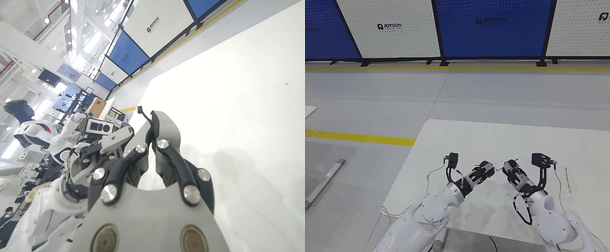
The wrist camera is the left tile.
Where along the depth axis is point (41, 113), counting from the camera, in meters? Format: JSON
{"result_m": 3.793}
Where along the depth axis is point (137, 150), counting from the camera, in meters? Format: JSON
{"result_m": 0.082}
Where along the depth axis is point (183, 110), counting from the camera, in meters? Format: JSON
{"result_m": 0.342}
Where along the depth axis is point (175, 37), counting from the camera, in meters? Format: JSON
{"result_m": 2.352}
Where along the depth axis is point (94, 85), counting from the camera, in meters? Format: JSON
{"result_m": 4.652}
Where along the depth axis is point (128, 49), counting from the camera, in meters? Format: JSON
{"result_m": 2.962}
